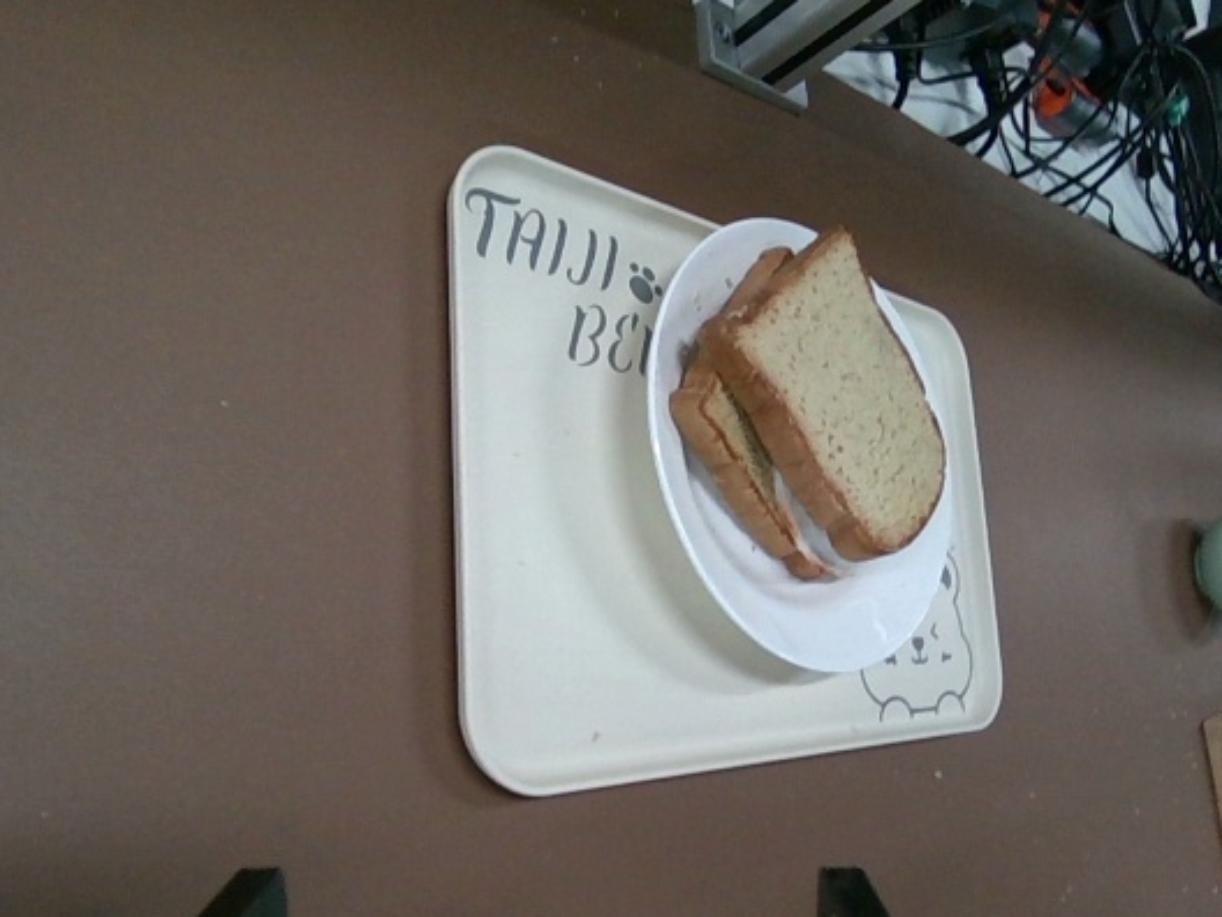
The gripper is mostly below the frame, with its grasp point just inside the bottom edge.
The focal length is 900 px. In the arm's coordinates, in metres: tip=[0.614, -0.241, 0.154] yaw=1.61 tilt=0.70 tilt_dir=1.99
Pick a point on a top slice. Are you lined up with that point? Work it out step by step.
Top slice: pixel (827, 385)
Going straight down, the gripper lands at: (278, 806)
Error right in the image ≈ 0.222 m
Error up in the image ≈ 0.170 m
Image right, in the arm's axes = (cos(yaw), sin(yaw)) = (cos(1.61), sin(1.61)) = (-0.039, 0.999)
Image up, in the arm's axes = (-sin(yaw), cos(yaw)) = (-0.999, -0.039)
Move = error right × image right + error up × image up = 0.222 × (-0.039, 0.999) + 0.170 × (-0.999, -0.039) = (-0.178, 0.215) m
Goal = tip + move = (0.614, -0.241) + (-0.178, 0.215) = (0.436, -0.026) m
Distance to move = √((-0.178)² + 0.215²) = 0.279 m
Lined up (within 0.02 m)? 0.279 ≥ 0.02, so no
